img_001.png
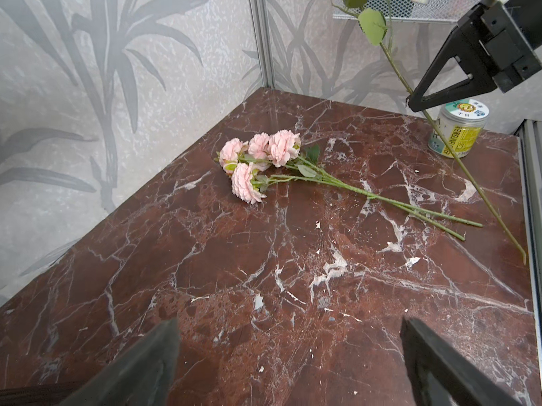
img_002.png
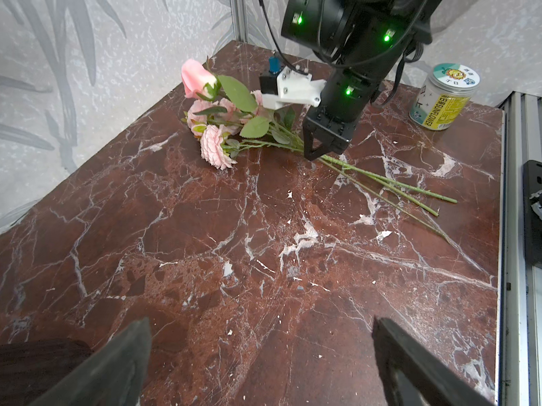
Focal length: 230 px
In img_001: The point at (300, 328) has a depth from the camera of 309 mm.
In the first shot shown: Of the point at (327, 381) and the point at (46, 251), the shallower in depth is the point at (327, 381).
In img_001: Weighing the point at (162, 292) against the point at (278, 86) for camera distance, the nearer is the point at (162, 292).
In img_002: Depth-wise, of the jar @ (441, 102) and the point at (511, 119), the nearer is the jar @ (441, 102).
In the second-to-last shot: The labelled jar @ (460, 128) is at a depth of 412 mm.
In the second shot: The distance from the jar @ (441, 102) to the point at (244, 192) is 400 mm.
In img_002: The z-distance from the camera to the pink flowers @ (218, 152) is 390 mm.
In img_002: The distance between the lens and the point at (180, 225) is 371 mm.
